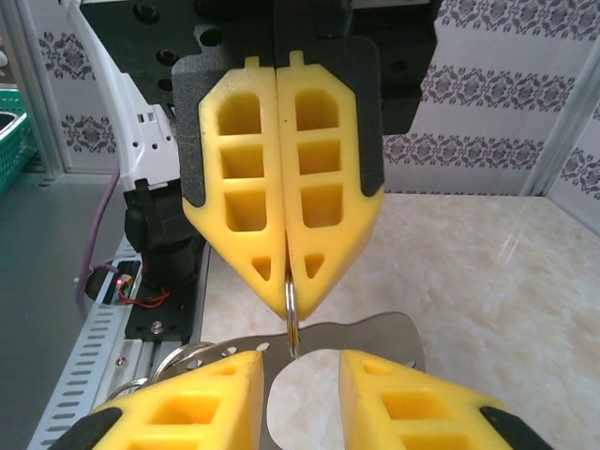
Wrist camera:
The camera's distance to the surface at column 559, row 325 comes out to 48.1 centimeters.
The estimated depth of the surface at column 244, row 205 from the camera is 9.5 centimeters.
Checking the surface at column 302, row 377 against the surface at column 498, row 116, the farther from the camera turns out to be the surface at column 498, row 116.
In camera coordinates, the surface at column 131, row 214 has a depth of 38.6 centimeters.
